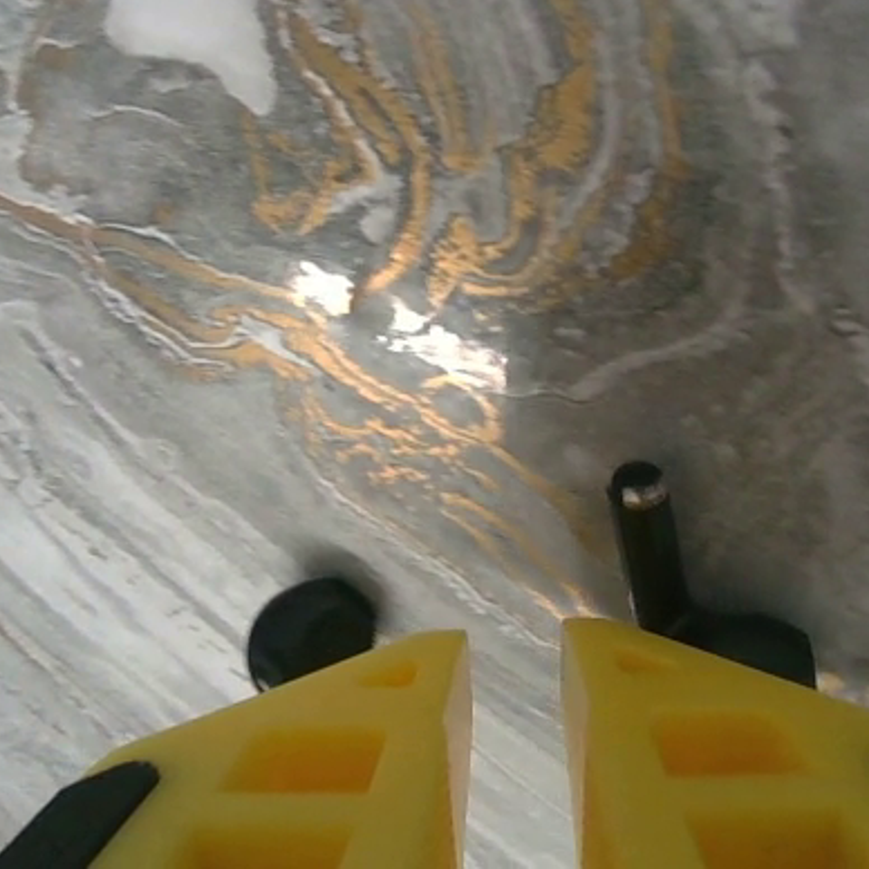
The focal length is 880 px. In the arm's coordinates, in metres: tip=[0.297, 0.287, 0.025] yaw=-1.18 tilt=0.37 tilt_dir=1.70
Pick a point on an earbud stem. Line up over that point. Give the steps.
Earbud stem: pixel (646, 534)
Spot straight below the gripper: (547, 601)
Error right in the image ≈ 0.012 m
Error up in the image ≈ 0.014 m
Image right, in the arm's axes = (cos(yaw), sin(yaw)) = (cos(-1.18), sin(-1.18)) = (0.381, -0.925)
Image up, in the arm's axes = (-sin(yaw), cos(yaw)) = (0.925, 0.381)
Move = error right · image right + error up · image up = 0.012 · (0.381, -0.925) + 0.014 · (0.925, 0.381) = (0.018, -0.006) m
Goal = tip + move = (0.297, 0.287) + (0.018, -0.006) = (0.315, 0.281) m
Length of the move = √(0.018² + (-0.006)²) = 0.019 m
Lined up already (within 0.02 m)? 0.019 < 0.02, so yes
